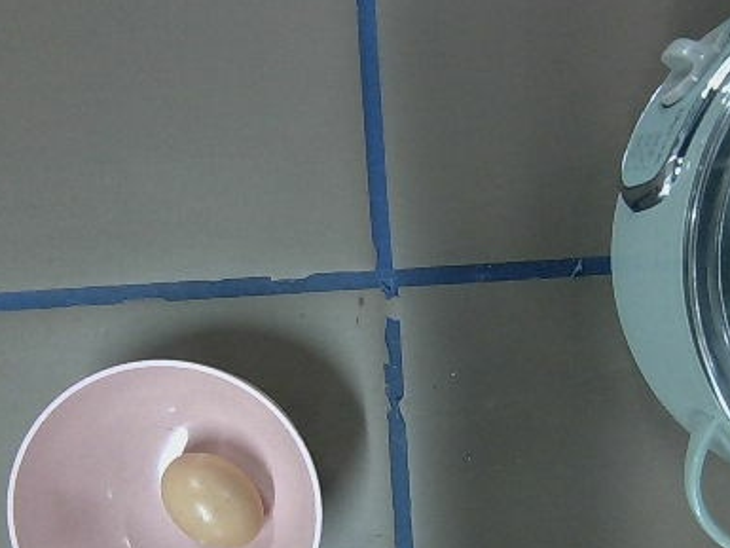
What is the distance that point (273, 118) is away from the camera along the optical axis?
0.477 m

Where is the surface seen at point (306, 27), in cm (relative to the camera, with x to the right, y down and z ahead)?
(-3.0, -12.9, 47.5)

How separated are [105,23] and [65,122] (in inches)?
2.19

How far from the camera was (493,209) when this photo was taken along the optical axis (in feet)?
1.554

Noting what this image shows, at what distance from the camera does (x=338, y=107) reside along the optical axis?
476 millimetres

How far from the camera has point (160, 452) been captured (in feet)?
1.572

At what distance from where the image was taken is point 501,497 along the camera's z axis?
480 millimetres

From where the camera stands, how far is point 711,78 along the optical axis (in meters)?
0.351

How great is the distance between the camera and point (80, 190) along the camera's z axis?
48.4 cm

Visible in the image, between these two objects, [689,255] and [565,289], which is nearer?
[689,255]

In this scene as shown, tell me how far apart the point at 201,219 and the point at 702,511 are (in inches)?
11.45

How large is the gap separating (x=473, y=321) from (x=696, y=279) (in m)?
0.156

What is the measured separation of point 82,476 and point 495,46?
31.3cm

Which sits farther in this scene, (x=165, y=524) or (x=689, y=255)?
(x=165, y=524)

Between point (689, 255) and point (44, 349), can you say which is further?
point (44, 349)

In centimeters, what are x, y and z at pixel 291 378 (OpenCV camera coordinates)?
(-4.1, 5.7, 48.4)

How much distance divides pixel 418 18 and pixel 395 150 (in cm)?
7.0

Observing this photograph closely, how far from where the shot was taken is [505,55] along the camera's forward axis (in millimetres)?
470

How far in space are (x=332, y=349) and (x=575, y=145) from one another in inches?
6.75

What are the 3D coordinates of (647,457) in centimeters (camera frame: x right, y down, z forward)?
(15.7, 10.2, 47.6)

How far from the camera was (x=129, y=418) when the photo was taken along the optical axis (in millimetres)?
468
